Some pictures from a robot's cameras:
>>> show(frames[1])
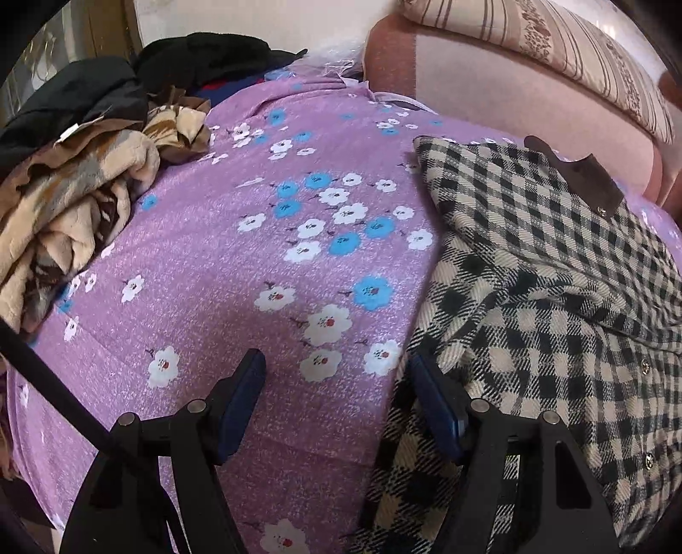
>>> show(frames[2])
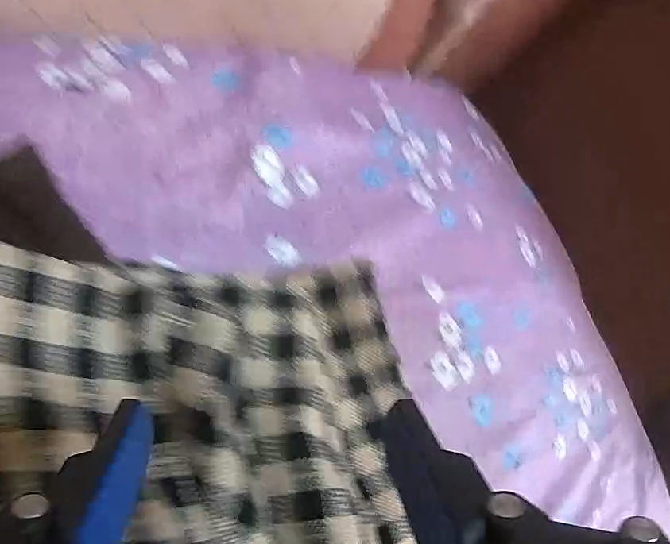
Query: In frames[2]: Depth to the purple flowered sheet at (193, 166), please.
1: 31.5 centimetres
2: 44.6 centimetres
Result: 1: 31.5 centimetres
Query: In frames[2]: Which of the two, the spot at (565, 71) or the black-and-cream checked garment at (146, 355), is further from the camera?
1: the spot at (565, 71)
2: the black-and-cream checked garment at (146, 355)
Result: 1: the spot at (565, 71)
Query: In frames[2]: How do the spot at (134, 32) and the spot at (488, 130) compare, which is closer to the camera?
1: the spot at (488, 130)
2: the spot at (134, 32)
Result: 2: the spot at (134, 32)
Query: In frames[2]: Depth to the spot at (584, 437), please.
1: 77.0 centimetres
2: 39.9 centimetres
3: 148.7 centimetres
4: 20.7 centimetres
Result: 2: 39.9 centimetres
